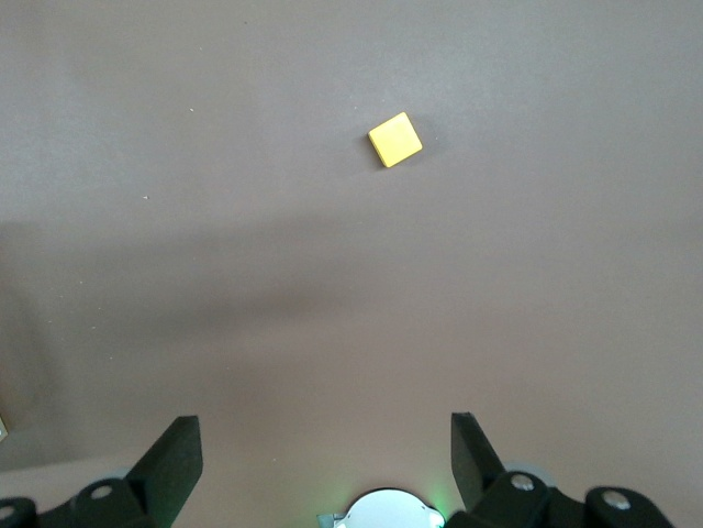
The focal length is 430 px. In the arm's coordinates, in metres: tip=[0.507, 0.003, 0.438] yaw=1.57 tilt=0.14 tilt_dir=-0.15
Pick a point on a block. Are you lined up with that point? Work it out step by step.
Block: at (393, 141)
Where the gripper would land: (349, 229)
Offset right in the picture ≈ 0.058 m
Offset up in the picture ≈ 0.116 m
Picture right, in the arm's axes = (cos(yaw), sin(yaw)) = (cos(1.57), sin(1.57)) = (0.001, 1.000)
Picture up, in the arm's axes = (-sin(yaw), cos(yaw)) = (-1.000, 0.001)
Move = offset right * picture right + offset up * picture up = 0.058 * (0.001, 1.000) + 0.116 * (-1.000, 0.001) = (-0.116, 0.058) m
New position = tip + move = (0.507, 0.003) + (-0.116, 0.058) = (0.391, 0.061) m
Length of the move = sqrt((-0.116)^2 + 0.058^2) = 0.130 m
Lined up (within 0.02 m)? 0.130 >= 0.02, so no
